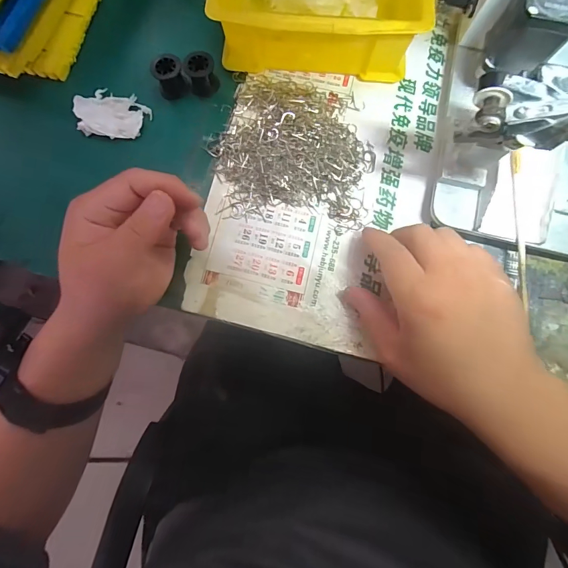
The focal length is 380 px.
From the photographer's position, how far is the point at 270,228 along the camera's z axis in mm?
321

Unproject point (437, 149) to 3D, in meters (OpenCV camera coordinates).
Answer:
(0.136, -0.121, 0.324)

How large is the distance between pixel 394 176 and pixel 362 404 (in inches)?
10.34

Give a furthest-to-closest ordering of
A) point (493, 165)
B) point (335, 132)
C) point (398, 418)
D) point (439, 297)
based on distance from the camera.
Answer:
point (398, 418) > point (335, 132) > point (493, 165) > point (439, 297)

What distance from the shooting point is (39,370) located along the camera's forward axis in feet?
0.901

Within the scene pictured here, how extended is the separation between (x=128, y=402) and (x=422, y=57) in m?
1.000

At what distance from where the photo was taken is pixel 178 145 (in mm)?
330

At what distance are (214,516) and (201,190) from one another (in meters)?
0.263

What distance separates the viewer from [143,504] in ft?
1.426

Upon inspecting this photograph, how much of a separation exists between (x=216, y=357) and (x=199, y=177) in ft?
0.798

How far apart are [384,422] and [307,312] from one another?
20.5 centimetres

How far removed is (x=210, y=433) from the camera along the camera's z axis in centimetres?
46.6

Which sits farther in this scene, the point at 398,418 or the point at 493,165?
the point at 398,418

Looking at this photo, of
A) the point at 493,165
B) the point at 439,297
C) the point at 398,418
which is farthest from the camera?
the point at 398,418

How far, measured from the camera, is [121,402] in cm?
101.4

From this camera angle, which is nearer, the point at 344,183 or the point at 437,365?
the point at 437,365

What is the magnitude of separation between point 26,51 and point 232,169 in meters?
0.218

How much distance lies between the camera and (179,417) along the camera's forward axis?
0.493m

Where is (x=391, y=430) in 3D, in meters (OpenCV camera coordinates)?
(0.115, 0.151, 0.444)

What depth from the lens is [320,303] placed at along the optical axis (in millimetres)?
313

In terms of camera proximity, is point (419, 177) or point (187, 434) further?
point (187, 434)

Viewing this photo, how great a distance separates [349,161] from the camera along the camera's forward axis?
1.055 ft

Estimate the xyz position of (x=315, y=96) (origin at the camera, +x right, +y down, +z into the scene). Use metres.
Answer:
(0.029, -0.177, 0.332)
